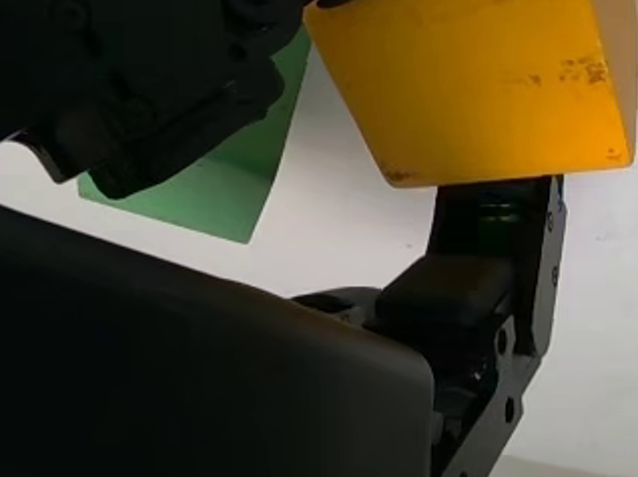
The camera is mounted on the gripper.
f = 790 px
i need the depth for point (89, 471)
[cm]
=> It's about 6.4 centimetres away.
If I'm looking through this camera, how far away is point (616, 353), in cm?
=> Somewhere near 36.4 centimetres.
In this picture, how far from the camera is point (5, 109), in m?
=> It's roughly 0.075 metres from the lens.
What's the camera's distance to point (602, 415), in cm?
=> Approximately 44.8 centimetres.
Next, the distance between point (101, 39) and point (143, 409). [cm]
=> Estimated: 3.7 centimetres.
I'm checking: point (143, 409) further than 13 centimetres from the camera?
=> no
